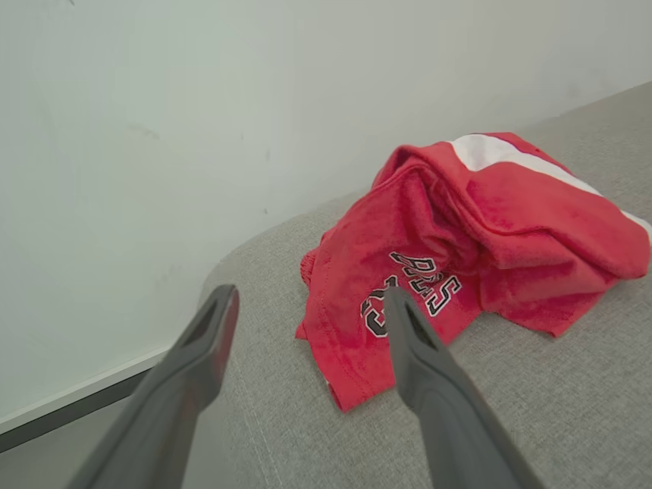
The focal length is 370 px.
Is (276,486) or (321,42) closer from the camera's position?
(276,486)

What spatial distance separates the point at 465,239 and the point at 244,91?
1.504 ft

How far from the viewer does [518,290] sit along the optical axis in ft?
0.605

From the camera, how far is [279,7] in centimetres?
52.1

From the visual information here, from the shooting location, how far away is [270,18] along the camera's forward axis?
0.521m

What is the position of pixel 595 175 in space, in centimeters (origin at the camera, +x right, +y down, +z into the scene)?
(21.3, -5.4, 29.8)

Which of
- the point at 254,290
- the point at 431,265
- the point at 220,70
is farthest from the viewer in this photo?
the point at 220,70

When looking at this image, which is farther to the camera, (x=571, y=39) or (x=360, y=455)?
(x=571, y=39)

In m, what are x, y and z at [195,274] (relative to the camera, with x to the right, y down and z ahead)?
(-0.224, 0.050, 0.623)

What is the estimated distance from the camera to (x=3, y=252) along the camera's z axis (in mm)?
486

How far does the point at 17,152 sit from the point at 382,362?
0.523m

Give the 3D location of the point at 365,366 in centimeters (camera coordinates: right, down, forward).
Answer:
(2.1, 6.5, 19.4)

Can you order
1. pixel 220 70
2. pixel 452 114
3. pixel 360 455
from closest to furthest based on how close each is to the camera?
pixel 360 455 < pixel 220 70 < pixel 452 114

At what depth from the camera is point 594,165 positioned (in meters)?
0.312

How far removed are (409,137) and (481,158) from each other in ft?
1.457

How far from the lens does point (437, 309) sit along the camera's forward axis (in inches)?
7.84

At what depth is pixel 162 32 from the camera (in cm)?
47.5

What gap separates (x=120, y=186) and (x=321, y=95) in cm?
33.0

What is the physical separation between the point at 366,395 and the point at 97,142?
0.493 meters

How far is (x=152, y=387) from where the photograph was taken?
70 mm

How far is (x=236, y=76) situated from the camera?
53.3 centimetres

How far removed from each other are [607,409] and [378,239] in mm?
125

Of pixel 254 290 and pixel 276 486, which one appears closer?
pixel 276 486
